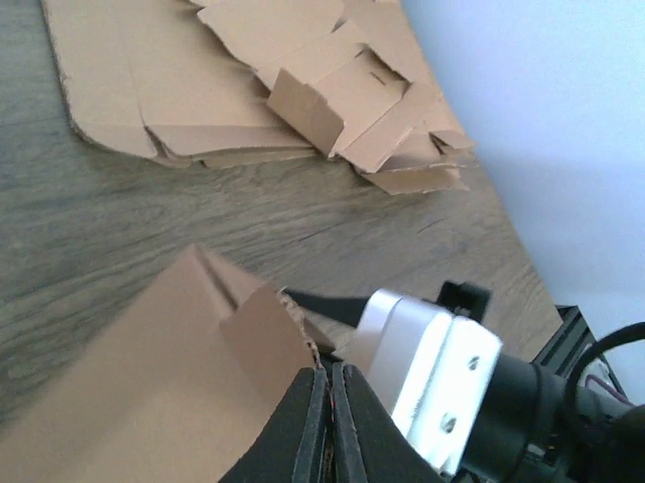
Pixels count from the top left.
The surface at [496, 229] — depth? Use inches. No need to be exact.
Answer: 26 in.
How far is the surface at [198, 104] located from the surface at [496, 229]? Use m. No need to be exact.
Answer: 0.50 m.
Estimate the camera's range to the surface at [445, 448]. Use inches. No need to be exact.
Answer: 5 in.
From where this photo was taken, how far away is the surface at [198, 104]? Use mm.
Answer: 412 mm.
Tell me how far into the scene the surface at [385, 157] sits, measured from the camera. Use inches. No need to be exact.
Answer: 19 in.
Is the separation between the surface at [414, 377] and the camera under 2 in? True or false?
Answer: False.
